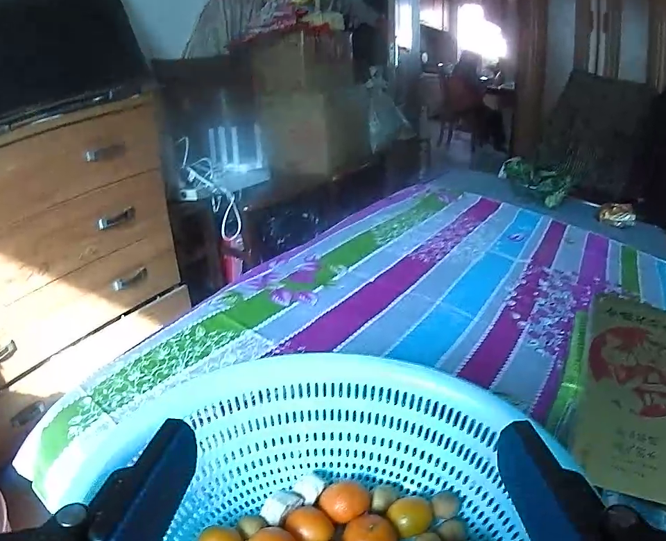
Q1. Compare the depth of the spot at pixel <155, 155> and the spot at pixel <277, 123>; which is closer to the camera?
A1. The spot at pixel <155, 155>.

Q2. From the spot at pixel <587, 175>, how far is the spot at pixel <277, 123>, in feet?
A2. 4.5 ft.

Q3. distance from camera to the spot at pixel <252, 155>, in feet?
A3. 4.9 ft.

